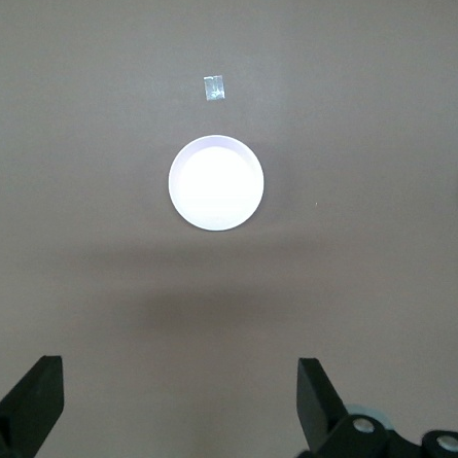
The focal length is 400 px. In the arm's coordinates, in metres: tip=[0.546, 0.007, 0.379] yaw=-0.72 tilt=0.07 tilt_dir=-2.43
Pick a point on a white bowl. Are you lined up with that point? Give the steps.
White bowl: pixel (216, 174)
Where the gripper would land: (202, 217)
Gap right in the picture ≈ 0.021 m
Gap up in the picture ≈ 0.055 m
Picture right, in the arm's axes = (cos(yaw), sin(yaw)) = (cos(-0.72), sin(-0.72)) = (0.752, -0.659)
Picture up, in the arm's axes = (-sin(yaw), cos(yaw)) = (0.659, 0.752)
Move = gap right × picture right + gap up × picture up = 0.021 × (0.752, -0.659) + 0.055 × (0.659, 0.752) = (0.052, 0.028) m
Goal = tip + move = (0.546, 0.007) + (0.052, 0.028) = (0.598, 0.035) m
Length of the move = √(0.052² + 0.028²) = 0.059 m
Lined up (within 0.02 m)? 0.059 ≥ 0.02, so no
